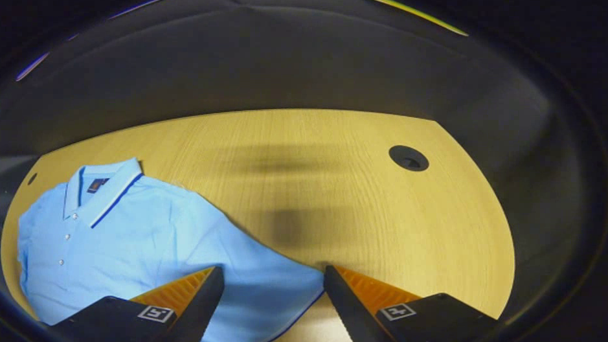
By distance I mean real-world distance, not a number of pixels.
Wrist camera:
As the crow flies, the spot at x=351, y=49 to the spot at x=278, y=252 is 11.9 in.
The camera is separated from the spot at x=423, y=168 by 10.3 in.
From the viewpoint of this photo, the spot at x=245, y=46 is 8.7 in away.
